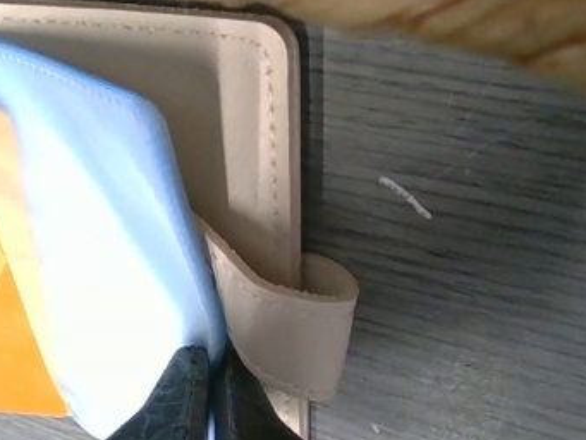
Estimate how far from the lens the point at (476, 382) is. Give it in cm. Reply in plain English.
The point at (476, 382) has a depth from the camera of 12.9 cm.
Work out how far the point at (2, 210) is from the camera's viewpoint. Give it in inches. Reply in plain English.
Looking through the camera, the point at (2, 210) is about 5.6 in away.
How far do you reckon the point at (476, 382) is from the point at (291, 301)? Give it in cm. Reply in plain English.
The straight-line distance between the point at (476, 382) and the point at (291, 301) is 3.6 cm.
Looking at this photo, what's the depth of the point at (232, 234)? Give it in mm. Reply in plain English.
The point at (232, 234) appears at a camera distance of 128 mm.
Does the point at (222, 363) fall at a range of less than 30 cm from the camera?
yes
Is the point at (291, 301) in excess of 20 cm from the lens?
no
